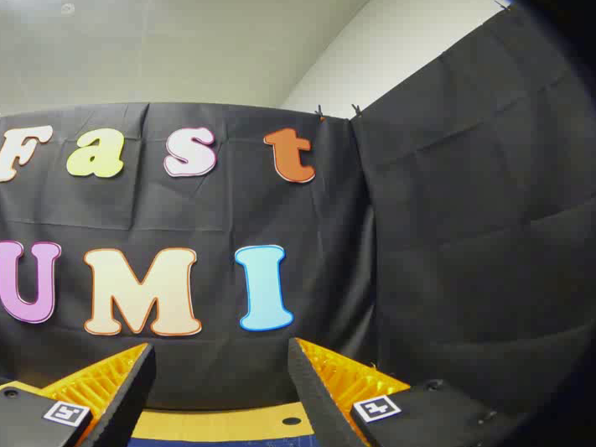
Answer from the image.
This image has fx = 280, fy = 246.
[INFO] depth at the surface at (57, 72): 1212 millimeters.
[INFO] depth at the surface at (59, 203): 621 millimeters.
[INFO] depth at the surface at (163, 24): 1253 millimeters.
[INFO] depth at the surface at (223, 137): 950 millimeters.
[INFO] depth at the surface at (162, 288): 685 millimeters.
[INFO] depth at the surface at (203, 90): 2069 millimeters.
[INFO] the surface at (95, 319) depth from viewpoint: 571 millimeters.
[INFO] d(the surface at (95, 319), the surface at (59, 203)): 459 millimeters.
